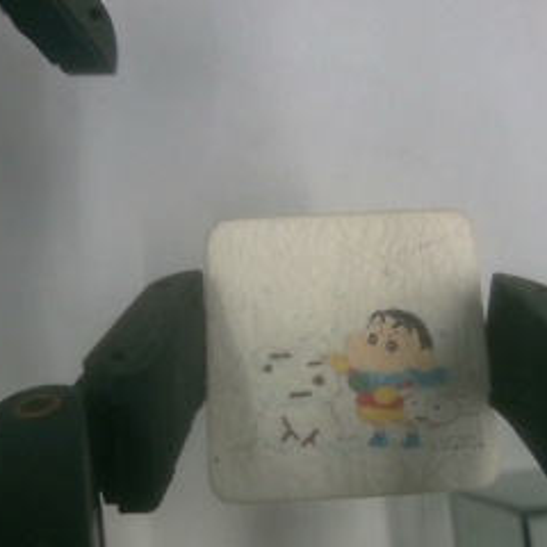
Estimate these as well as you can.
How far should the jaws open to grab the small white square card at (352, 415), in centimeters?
5.1 centimeters

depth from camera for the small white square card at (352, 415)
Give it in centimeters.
8.9 centimeters

